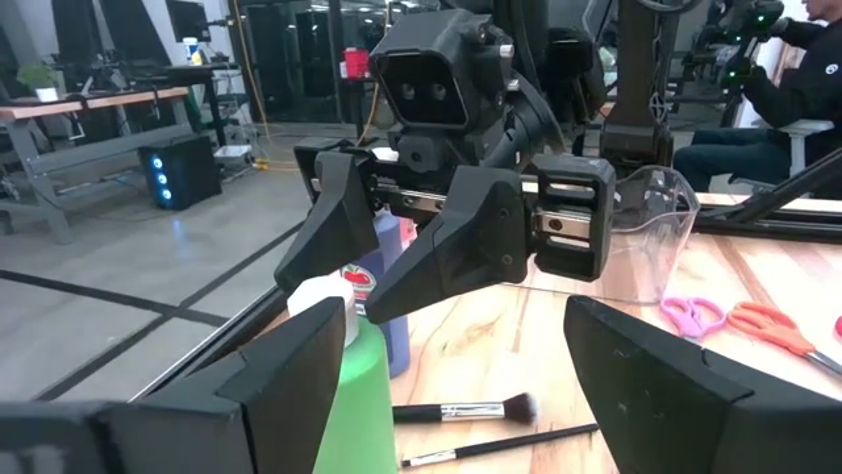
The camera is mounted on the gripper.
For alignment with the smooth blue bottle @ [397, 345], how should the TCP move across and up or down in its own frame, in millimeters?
32 millimeters left; 144 millimeters down.
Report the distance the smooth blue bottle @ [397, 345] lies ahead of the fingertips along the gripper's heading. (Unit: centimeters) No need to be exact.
20 centimeters.
